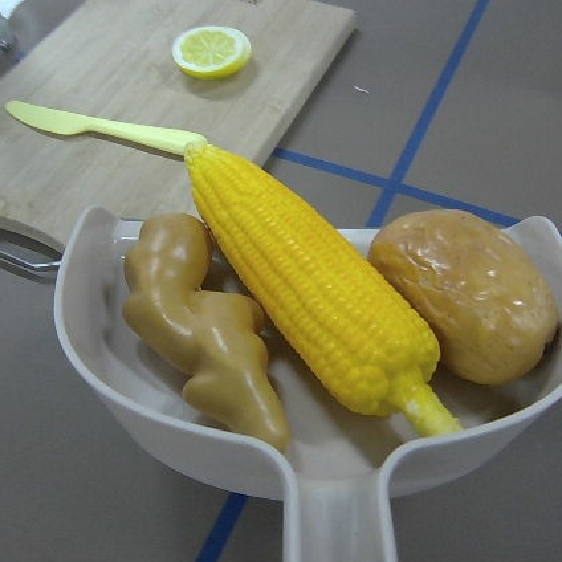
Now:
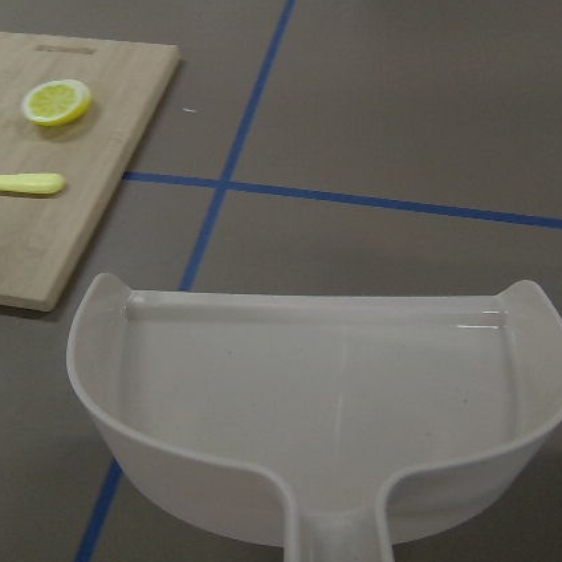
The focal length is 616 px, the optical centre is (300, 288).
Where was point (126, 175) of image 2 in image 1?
[278, 152]
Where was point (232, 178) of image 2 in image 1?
[405, 180]
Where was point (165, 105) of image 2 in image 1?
[331, 77]
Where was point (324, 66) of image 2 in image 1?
[525, 65]
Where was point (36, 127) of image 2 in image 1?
[183, 77]
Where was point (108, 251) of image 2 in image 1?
hidden
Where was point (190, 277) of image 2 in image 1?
hidden
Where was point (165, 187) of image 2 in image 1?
[321, 174]
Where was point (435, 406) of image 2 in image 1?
out of view
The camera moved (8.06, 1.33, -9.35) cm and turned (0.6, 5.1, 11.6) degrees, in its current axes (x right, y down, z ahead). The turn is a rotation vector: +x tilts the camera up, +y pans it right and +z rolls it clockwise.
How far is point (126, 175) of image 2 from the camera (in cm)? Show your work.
Match in image 1: (278, 152)
Lens distortion: small
With the camera's turn undone = (278, 152) rotated by (-0.6, -5.1, -11.6) degrees = (197, 170)
Shift in x = 197 − 126 = 71 px
Pixels from centre = 197 − 300 = -103 px
Depth = (focal length × move right − pixels from centre × move ahead) / shift = (616 × 8.06 − (-103) × (-9.35)) / 71 = (4964.96 − 963.05) / 71 = 4001.91 / 71 = 56.4 cm
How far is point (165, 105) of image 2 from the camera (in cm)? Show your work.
Match in image 1: (331, 77)
Lens distortion: small
With the camera's turn undone = (331, 77) rotated by (-0.6, -5.1, -11.6) degrees = (234, 87)
Shift in x = 234 − 165 = 69 px
Pixels from centre = 234 − 300 = -66 px
Depth = (focal length × move right − pixels from centre × move ahead) / shift = (616 × 8.06 − (-66) × (-9.35)) / 69 = (4964.96 − 617.1) / 69 = 4347.86 / 69 = 63.0 cm
